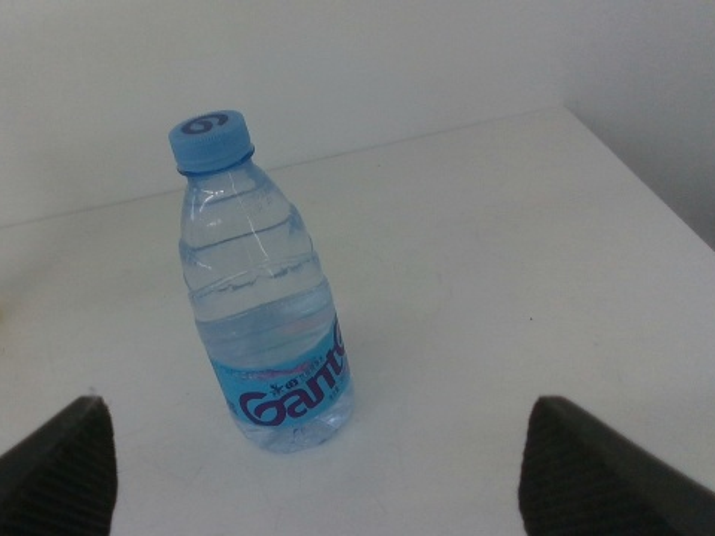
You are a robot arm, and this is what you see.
Check whether the bottle @ column 258, row 285 lies right of the TCP. Reply YES or NO.
Answer: NO
remaining end effector advance to the bottle @ column 258, row 285?
Answer: Looks like 16.4 centimeters.
